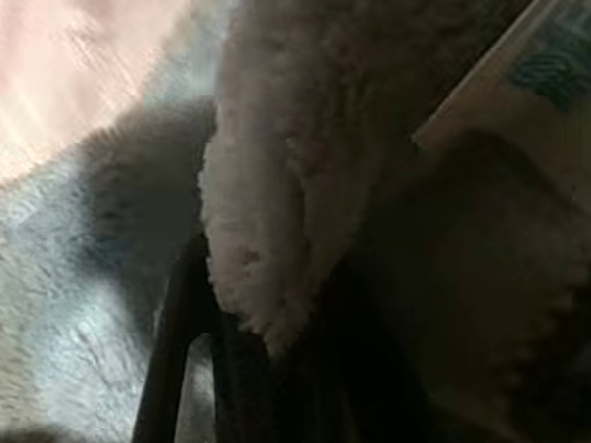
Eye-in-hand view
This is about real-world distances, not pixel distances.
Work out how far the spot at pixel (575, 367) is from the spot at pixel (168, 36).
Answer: 101 millimeters
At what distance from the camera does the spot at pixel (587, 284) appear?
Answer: 192 millimeters
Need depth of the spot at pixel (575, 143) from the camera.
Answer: 189 millimeters
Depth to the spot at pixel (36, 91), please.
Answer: 177 millimeters
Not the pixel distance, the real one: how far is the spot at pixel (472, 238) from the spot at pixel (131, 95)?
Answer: 68 millimeters
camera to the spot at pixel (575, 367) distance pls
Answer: 193 millimeters
